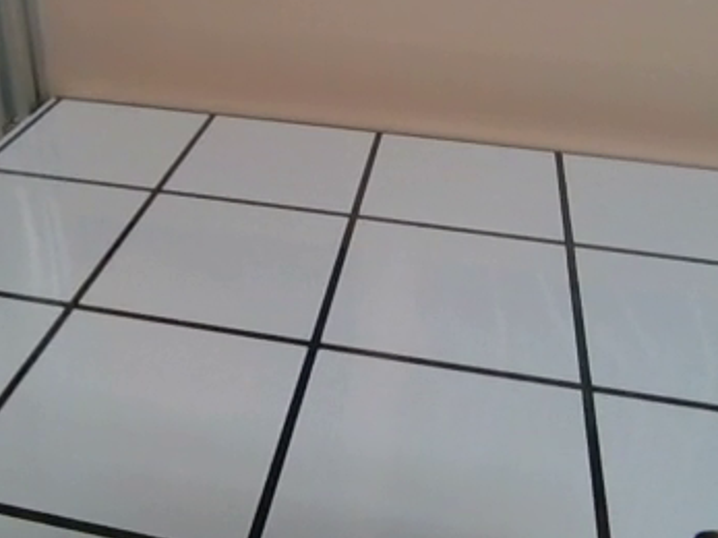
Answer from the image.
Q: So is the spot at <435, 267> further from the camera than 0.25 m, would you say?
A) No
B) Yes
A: B
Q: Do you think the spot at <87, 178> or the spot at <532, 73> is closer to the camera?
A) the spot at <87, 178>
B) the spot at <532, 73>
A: A
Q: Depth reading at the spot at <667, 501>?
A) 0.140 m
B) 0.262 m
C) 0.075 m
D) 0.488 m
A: B
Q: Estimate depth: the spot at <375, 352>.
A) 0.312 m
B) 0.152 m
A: A
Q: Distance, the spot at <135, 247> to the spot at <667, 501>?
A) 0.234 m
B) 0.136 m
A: A
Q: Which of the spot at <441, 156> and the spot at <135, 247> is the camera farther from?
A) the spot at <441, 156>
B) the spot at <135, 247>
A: A
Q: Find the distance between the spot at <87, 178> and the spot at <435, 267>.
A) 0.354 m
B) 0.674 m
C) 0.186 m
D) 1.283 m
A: C
